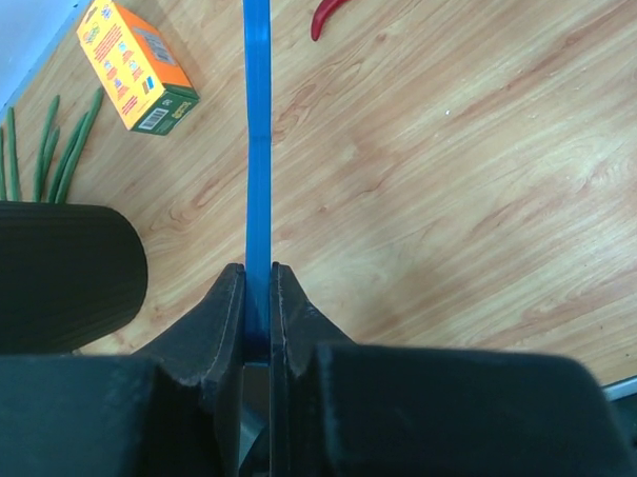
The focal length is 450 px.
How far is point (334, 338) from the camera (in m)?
0.088
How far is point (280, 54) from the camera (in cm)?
50.4
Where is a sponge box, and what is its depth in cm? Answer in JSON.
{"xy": [146, 84], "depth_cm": 51.3}
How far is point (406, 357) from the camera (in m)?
0.034
